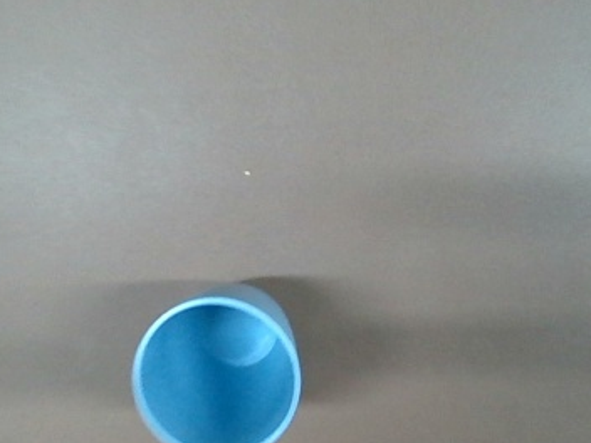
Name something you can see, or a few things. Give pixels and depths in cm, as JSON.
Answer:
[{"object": "cup", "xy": [217, 376], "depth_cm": 38.3}]

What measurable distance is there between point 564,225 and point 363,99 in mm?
141

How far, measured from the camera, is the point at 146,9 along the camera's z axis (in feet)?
1.259

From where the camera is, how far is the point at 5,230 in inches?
15.54

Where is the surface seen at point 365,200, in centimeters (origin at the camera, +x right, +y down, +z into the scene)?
(4.1, -1.2, 39.3)

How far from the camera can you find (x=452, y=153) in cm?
39.0

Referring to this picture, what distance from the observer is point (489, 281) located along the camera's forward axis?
397 millimetres

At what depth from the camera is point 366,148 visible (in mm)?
390

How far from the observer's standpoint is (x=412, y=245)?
1.296 ft

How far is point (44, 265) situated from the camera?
397 mm

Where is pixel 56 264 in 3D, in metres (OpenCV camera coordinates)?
(-0.148, 0.027, 0.396)

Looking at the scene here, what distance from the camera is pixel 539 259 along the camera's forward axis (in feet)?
1.298

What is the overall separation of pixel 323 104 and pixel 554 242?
16.1cm

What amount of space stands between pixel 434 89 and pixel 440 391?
0.183 m

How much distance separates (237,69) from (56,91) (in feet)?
0.353
